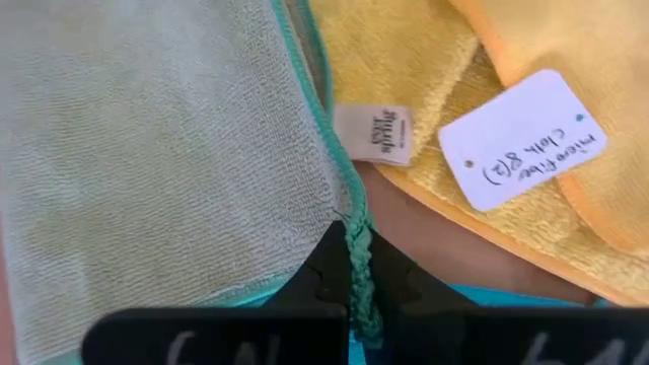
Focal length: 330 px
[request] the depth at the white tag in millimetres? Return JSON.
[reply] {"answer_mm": 115}
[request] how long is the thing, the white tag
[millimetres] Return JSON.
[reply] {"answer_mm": 48}
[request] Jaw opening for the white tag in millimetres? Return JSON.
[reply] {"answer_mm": 34}
